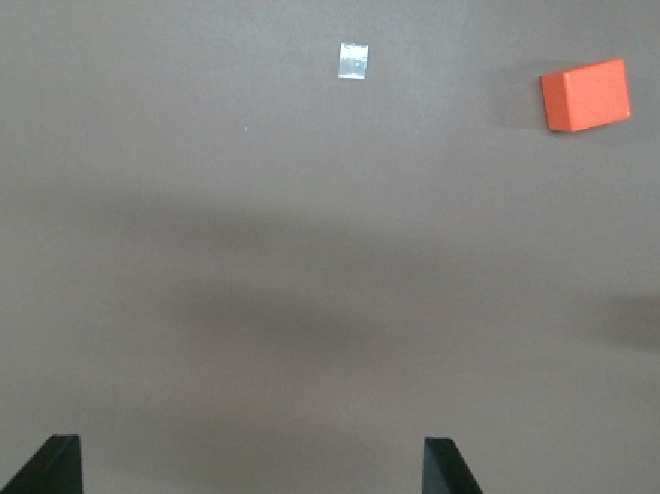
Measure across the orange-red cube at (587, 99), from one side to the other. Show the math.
Real size: about 4.9 cm
Edge pixels: (580, 68), (593, 126)
Apparent size = sqrt((593 - 580)^2 + (126 - 68)^2) = 59 px
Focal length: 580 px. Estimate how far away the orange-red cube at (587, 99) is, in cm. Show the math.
Depth = focal length * real size / apparent size = 580 * 4.9 / 59 = 48.2 cm
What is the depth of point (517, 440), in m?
0.587
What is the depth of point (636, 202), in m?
0.535
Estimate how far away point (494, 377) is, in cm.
57.4
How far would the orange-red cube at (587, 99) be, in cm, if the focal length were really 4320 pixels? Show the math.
Depth = focal length * real size / apparent size = 4320 * 4.9 / 59 = 358.8 cm
